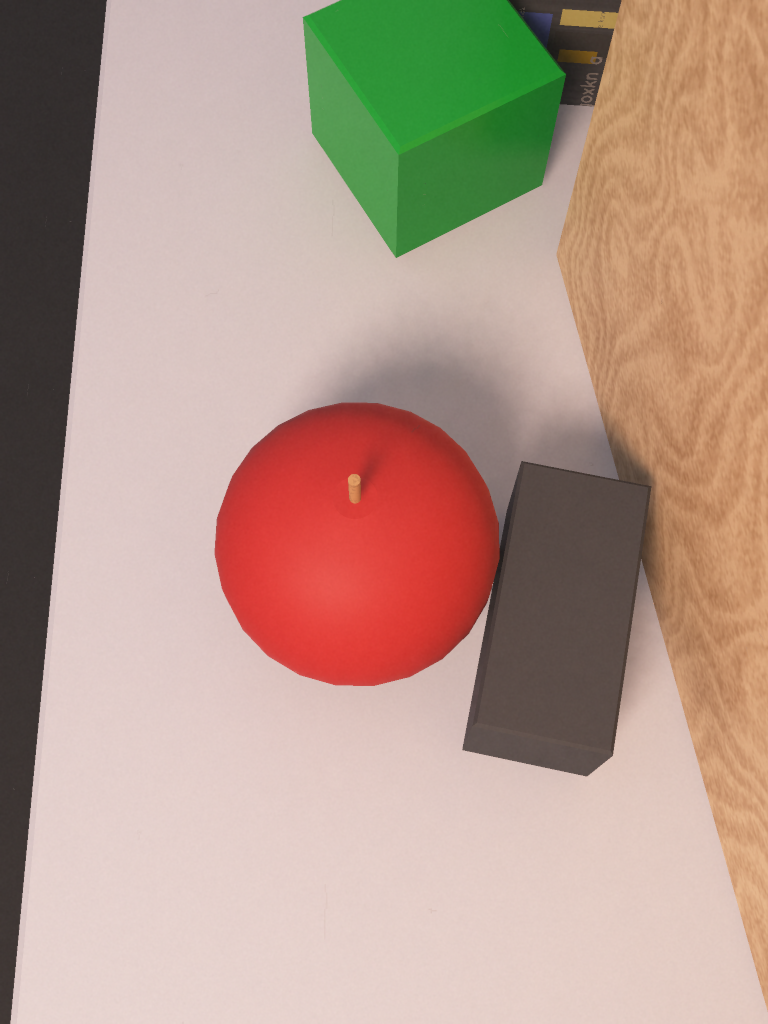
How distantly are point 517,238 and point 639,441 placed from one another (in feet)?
0.270

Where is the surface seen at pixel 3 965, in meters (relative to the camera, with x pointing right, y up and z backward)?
(-0.356, -0.424, -1.109)

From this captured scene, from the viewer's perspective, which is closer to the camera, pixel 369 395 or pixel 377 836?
pixel 377 836

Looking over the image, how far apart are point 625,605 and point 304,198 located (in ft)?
0.511

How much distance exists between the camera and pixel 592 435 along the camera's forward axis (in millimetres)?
317

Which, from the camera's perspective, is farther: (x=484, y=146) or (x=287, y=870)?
(x=484, y=146)

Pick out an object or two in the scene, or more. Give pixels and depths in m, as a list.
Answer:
- box [559, 621]: 0.263 m

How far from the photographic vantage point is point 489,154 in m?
0.312

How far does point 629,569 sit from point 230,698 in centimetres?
10.2

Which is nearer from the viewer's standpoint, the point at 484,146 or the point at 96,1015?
the point at 96,1015

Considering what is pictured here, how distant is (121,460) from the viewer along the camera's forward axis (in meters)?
0.314

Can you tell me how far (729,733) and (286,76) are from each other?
0.229 meters

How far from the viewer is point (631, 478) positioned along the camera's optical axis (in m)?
0.300

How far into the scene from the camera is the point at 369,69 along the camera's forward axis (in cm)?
29.7

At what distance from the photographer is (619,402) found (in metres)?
0.299

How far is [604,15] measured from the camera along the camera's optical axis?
1.041 feet

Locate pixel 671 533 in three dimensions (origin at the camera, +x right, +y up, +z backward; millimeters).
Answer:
(67, -5, -275)

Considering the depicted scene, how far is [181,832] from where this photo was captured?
0.281 metres
